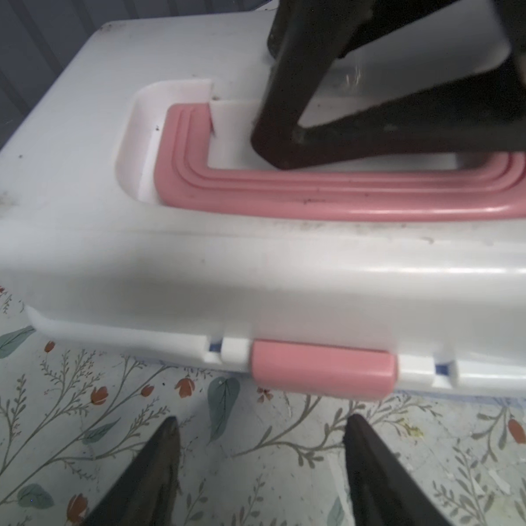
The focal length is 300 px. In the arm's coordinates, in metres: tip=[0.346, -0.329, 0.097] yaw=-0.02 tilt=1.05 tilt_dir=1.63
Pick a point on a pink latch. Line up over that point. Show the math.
Pink latch: pixel (335, 371)
Spot straight below the gripper: (278, 450)
Offset right in the image ≈ 0.026 m
Offset up in the image ≈ 0.017 m
Image right, in the arm's axes = (cos(yaw), sin(yaw)) = (cos(-0.02), sin(-0.02)) = (1.000, -0.020)
Image up, in the arm's axes = (-sin(yaw), cos(yaw)) = (0.020, 1.000)
Move = offset right * image right + offset up * image up = 0.026 * (1.000, -0.020) + 0.017 * (0.020, 1.000) = (0.026, 0.016) m
Target = tip + move = (0.346, -0.329) + (0.026, 0.016) = (0.372, -0.313) m
Length of the move = sqrt(0.026^2 + 0.016^2) = 0.031 m
Lined up before the move (within 0.02 m)? 0.031 >= 0.02, so no
